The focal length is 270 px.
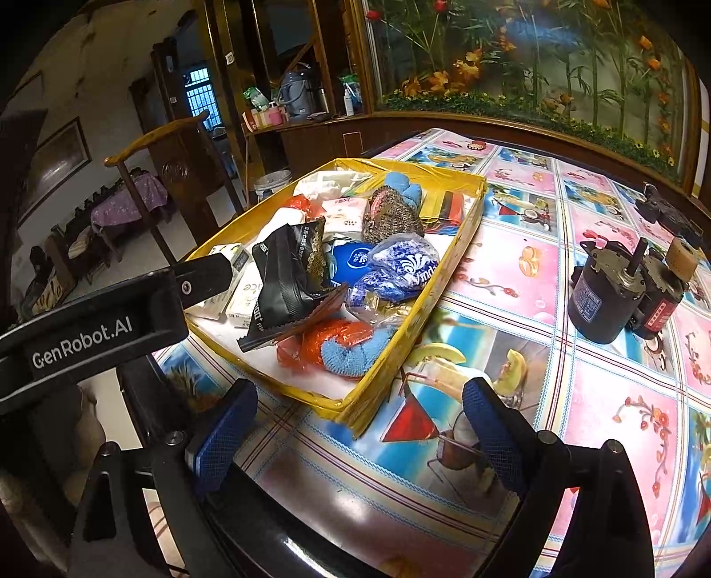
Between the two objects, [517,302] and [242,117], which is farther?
[242,117]

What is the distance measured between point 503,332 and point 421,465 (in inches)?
4.36

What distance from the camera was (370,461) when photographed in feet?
0.440

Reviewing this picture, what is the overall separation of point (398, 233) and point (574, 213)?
291 millimetres

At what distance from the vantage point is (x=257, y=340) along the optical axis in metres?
0.151

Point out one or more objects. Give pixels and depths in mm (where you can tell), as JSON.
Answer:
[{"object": "table", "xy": [510, 311], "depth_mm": 193}, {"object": "black motor", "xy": [609, 293]}, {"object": "blue-white pouch", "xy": [400, 266], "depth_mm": 182}, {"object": "yellow shallow box", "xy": [453, 250], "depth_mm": 194}, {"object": "long black pack", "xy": [289, 284], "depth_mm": 156}]

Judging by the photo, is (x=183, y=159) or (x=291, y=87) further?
(x=291, y=87)

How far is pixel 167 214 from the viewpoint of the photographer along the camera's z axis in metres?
2.893

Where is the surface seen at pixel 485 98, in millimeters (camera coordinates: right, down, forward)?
(613, -1012, 949)

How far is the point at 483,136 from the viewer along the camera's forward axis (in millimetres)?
1034

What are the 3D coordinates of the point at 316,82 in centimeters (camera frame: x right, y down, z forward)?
(-27.4, -139.5, 128.3)

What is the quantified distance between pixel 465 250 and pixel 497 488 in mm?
192

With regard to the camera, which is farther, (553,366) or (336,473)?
(553,366)

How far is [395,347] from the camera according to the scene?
140 millimetres

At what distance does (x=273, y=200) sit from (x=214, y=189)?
3506mm

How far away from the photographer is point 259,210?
0.987ft

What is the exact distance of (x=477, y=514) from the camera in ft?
0.333

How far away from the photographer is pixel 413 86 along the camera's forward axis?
1090 millimetres
